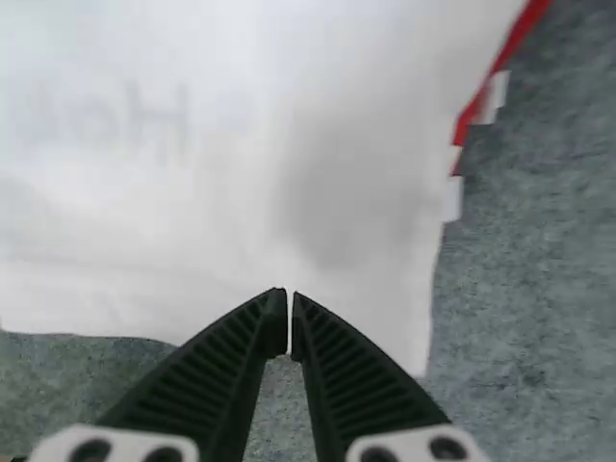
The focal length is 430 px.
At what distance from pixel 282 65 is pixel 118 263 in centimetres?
12.6

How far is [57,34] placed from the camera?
179 millimetres

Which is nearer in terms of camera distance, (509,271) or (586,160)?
(586,160)

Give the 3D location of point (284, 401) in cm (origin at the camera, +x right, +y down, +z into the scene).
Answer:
(-1.9, 9.8, 25.1)

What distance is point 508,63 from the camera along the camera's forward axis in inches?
7.45

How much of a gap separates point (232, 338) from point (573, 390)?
0.240m

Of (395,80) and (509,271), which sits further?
(509,271)

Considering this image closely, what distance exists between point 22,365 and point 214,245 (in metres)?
0.130

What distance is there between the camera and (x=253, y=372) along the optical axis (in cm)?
10.4

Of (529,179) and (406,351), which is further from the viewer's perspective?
(406,351)

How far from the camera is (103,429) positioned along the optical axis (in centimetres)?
7.4

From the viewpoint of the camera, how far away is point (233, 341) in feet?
0.344

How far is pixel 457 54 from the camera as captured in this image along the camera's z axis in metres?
0.181

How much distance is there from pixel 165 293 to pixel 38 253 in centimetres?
6.3

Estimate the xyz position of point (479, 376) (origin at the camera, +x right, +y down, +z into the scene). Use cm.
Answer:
(9.4, 8.4, 25.2)

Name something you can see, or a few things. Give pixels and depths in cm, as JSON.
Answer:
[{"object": "white shirt", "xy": [222, 144], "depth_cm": 19.0}]

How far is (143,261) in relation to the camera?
0.218 m

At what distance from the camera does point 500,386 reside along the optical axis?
0.837 ft
